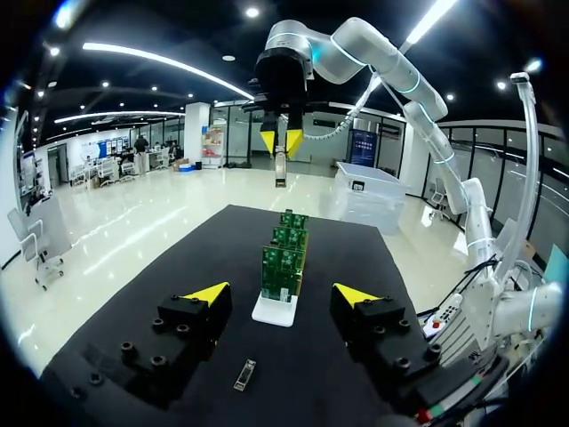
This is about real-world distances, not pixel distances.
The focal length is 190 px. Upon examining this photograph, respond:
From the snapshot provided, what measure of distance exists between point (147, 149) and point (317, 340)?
7206 millimetres

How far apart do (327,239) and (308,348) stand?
420 millimetres

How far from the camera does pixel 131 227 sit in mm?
1984

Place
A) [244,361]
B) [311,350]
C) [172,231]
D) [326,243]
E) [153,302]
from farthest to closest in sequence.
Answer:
[172,231] > [326,243] > [153,302] > [311,350] > [244,361]

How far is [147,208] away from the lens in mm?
2603

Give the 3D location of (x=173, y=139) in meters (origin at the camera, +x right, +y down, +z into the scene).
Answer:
(-4.029, -2.774, 5.419)

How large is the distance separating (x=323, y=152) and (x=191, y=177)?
388.0cm

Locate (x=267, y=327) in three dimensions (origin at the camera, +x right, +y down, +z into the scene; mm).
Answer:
(-36, 207, 303)

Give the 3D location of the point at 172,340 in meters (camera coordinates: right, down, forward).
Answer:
(-0.041, 0.044, 0.047)

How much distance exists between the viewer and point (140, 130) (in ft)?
16.088

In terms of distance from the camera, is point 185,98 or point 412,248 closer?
point 412,248

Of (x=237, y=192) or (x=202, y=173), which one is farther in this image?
(x=202, y=173)

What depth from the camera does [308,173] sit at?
5.261 meters

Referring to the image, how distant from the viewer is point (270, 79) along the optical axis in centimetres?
21.8

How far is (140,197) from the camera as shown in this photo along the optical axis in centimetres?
304.7

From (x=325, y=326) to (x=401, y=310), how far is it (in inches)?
11.92

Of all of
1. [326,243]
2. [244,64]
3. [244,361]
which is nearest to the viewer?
[244,361]

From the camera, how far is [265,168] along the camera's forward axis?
5.652m

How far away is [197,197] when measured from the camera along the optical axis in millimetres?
3299

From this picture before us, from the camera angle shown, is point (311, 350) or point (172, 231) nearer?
point (311, 350)

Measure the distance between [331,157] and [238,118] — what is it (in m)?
3.165

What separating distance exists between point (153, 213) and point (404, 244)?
378.3 cm

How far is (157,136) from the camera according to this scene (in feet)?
17.327
